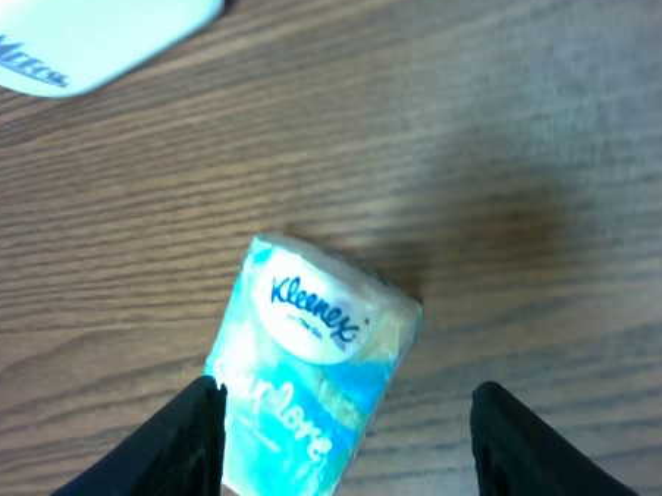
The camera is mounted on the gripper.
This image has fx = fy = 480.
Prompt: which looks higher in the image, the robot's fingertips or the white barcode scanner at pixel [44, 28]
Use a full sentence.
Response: In the image, the white barcode scanner at pixel [44, 28] appears higher than the robot's fingertips.

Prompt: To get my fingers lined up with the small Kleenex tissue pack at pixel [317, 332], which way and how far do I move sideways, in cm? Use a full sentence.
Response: The horizontal offset in the image from the tool tip to the small Kleenex tissue pack at pixel [317, 332] is 1.2 cm to the left.

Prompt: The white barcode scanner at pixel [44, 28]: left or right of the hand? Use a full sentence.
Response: The white barcode scanner at pixel [44, 28] lies to the gripper's left.

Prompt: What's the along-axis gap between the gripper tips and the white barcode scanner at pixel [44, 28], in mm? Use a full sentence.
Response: Counting only the direction the gripper points, the white barcode scanner at pixel [44, 28] is ahead of the jaw tips by 84 mm.

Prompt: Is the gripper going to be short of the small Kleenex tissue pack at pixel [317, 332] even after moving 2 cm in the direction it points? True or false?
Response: True

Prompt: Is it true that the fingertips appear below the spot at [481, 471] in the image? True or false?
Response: False.

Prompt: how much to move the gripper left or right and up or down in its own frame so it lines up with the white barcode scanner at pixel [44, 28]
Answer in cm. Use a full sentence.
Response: In the gripper's frame, pointing the fingers straight at the white barcode scanner at pixel [44, 28] calls for a shift of 9.7 cm to the left and 6.7 cm up.

